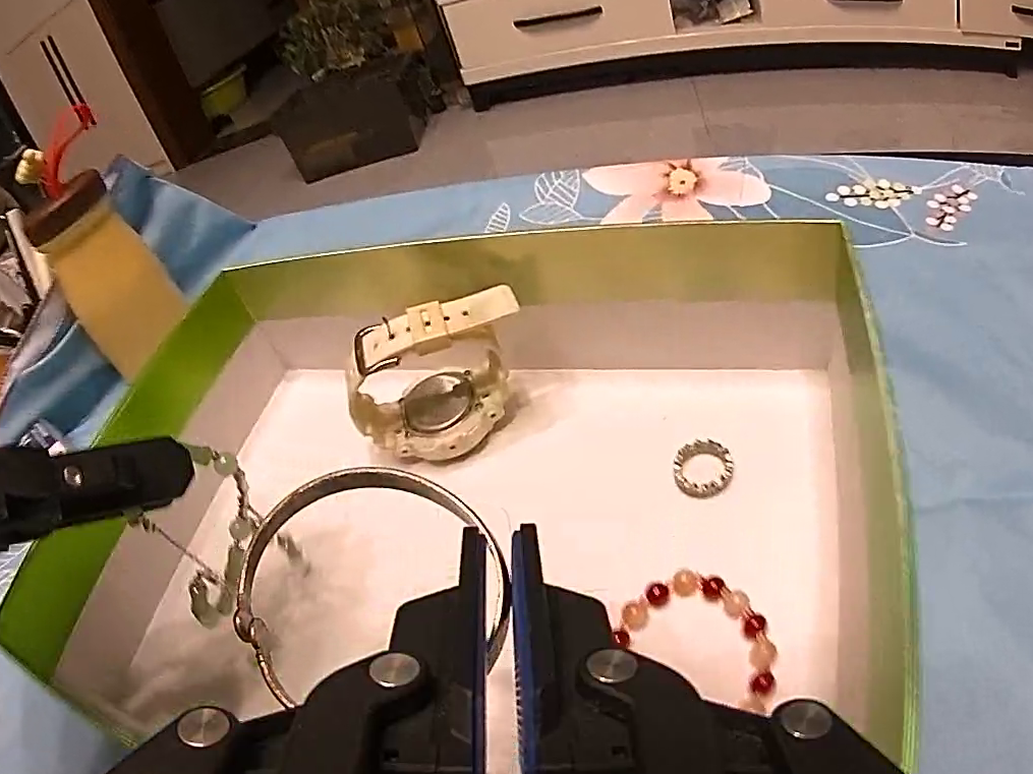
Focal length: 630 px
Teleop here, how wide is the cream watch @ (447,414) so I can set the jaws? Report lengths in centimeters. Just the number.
6.3
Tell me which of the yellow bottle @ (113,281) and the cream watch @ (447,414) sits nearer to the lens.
cream watch
